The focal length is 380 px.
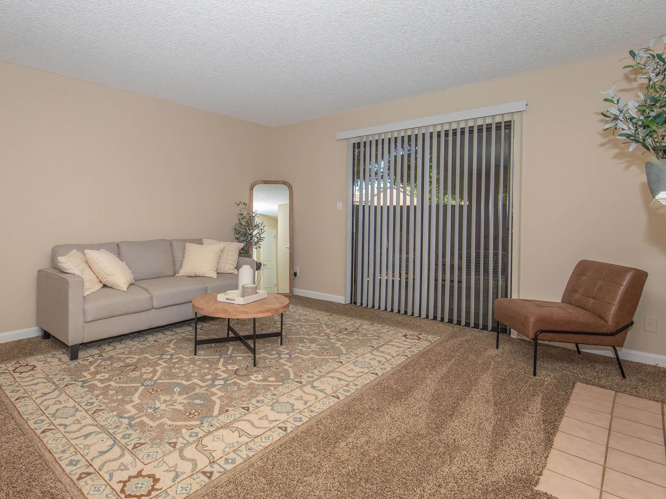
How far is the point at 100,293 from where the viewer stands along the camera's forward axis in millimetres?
3423

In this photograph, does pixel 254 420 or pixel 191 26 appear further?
pixel 191 26

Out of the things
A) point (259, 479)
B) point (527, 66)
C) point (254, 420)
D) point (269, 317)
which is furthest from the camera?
point (269, 317)

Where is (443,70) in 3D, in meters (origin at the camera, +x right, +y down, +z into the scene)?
(1.09, -1.78, 3.76)

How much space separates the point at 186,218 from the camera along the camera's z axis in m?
5.09

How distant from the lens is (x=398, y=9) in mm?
2683

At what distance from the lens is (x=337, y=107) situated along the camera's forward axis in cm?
508

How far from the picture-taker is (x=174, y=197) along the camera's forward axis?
4.94m

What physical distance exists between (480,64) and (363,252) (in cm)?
261

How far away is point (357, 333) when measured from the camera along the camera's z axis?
4001 mm

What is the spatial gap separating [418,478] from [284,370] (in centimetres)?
144

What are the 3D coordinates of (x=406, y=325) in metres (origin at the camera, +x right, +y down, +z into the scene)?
(0.83, 0.87, 4.31)

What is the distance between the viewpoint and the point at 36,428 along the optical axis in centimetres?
212

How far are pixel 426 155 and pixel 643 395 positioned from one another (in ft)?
9.92

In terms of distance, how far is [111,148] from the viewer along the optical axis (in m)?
4.30

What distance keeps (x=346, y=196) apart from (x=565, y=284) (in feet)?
9.37

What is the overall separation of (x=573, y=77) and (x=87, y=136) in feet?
16.3

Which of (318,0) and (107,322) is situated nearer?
(318,0)

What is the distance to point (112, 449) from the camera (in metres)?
1.94

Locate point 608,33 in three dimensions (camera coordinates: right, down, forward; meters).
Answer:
(2.16, -1.70, 2.99)

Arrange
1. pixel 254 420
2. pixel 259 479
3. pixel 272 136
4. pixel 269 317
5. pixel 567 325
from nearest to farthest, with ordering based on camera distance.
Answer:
1. pixel 259 479
2. pixel 254 420
3. pixel 567 325
4. pixel 269 317
5. pixel 272 136

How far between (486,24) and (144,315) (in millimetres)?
3849

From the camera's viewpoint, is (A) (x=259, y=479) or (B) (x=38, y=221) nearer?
(A) (x=259, y=479)
